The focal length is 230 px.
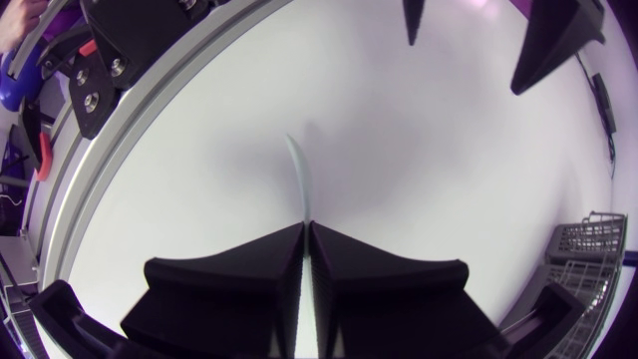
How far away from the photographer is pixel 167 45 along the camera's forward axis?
4.01 inches

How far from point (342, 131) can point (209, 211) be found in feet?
0.317

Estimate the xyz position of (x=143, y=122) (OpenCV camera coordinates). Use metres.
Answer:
(-0.118, -0.033, 0.127)

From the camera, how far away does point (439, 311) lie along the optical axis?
0.033 metres

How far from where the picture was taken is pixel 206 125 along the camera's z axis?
0.137m

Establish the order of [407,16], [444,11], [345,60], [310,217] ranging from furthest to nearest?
[444,11], [345,60], [310,217], [407,16]

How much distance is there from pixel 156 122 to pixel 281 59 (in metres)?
0.103

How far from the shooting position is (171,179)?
130 millimetres

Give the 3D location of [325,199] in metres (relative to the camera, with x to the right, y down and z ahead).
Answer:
(0.009, 0.019, 0.133)

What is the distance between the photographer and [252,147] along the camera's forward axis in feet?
0.446

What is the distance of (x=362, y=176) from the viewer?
0.446 feet

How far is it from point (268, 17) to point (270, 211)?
0.152 m

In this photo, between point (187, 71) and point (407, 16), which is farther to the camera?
point (187, 71)

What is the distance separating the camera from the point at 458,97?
15.1cm

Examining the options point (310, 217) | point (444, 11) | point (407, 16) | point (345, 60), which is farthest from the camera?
point (444, 11)

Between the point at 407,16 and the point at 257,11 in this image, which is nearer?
the point at 407,16

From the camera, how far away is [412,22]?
80 millimetres

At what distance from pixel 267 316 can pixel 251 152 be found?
4.34 inches

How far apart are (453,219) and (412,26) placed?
12.6 cm

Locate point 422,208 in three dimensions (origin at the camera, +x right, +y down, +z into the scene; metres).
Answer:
(0.073, 0.027, 0.134)

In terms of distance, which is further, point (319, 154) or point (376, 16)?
point (376, 16)

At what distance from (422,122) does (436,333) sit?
14.4 centimetres

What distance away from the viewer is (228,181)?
5.18 inches
